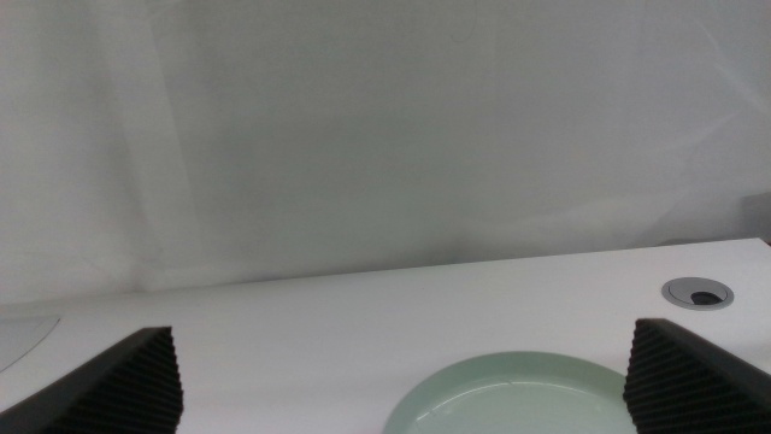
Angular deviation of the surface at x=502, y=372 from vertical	48°
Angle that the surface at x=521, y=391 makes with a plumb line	88°
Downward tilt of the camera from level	20°
